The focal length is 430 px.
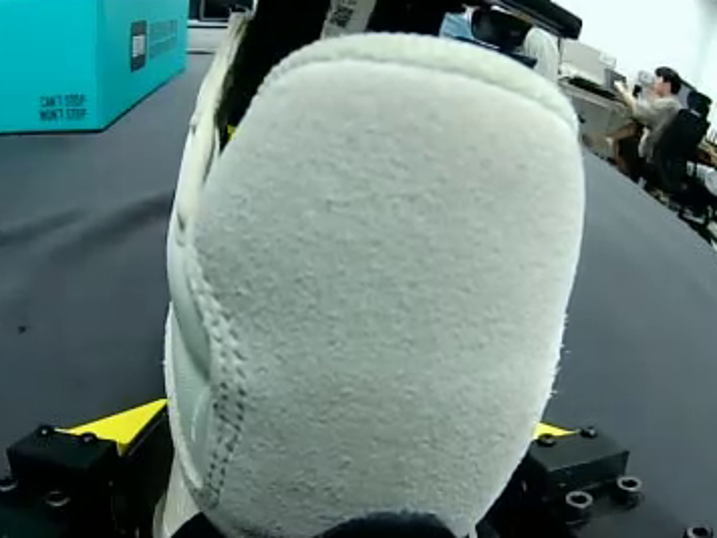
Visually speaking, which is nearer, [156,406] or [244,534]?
[244,534]

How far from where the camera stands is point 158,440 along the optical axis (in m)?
0.084

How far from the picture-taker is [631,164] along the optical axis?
288.6cm

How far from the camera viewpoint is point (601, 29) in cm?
288.1

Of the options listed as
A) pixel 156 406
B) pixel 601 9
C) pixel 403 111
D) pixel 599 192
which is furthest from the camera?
pixel 601 9

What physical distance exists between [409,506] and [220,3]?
111.04 inches

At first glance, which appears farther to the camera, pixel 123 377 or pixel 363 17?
pixel 123 377

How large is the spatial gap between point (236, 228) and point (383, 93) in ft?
0.083

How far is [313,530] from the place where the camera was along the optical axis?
5.8cm

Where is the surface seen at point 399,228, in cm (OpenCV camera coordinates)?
(0.5, -0.5, 5.0)

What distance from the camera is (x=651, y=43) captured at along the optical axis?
2.977 metres

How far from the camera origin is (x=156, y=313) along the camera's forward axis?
16.3cm

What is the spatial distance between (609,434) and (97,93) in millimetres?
435

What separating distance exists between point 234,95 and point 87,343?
4.34 inches

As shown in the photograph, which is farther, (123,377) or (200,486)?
(123,377)

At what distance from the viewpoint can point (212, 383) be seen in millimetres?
57

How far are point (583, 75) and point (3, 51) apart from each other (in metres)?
3.693

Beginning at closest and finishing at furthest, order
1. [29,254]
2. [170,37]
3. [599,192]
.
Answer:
[29,254]
[599,192]
[170,37]

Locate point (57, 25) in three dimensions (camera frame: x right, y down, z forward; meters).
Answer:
(-0.256, -0.210, 0.254)

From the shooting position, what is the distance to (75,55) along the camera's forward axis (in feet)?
0.904

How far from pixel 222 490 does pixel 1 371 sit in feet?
0.413

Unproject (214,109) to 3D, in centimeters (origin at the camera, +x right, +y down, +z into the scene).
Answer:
(-3.8, -4.2, 10.2)

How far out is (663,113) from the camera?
7.766ft
